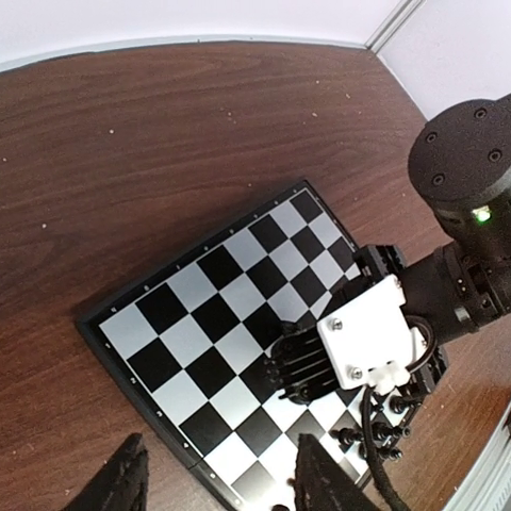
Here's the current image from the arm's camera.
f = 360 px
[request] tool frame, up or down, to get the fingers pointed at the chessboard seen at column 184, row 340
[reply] down
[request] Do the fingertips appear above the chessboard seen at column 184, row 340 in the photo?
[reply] no
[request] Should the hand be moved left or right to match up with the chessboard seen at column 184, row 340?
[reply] left
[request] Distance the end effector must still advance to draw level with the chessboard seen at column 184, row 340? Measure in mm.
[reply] 163 mm
